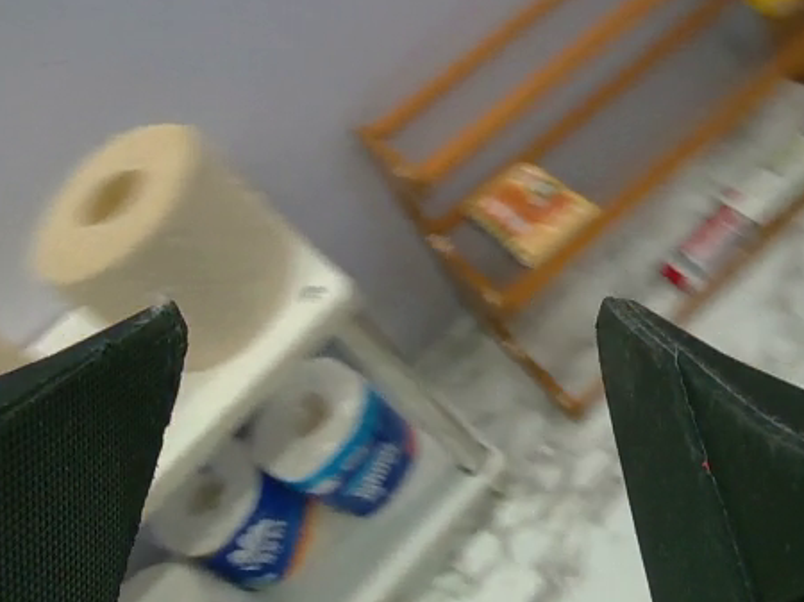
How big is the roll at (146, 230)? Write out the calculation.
Real span ~ 14.8 cm
Edges: (78, 168), (258, 332)
Span in pixels = sqrt((258 - 78)**2 + (332 - 168)**2) = 244 px
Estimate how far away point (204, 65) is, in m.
0.513
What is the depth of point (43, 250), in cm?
38.5
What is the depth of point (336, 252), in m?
0.655
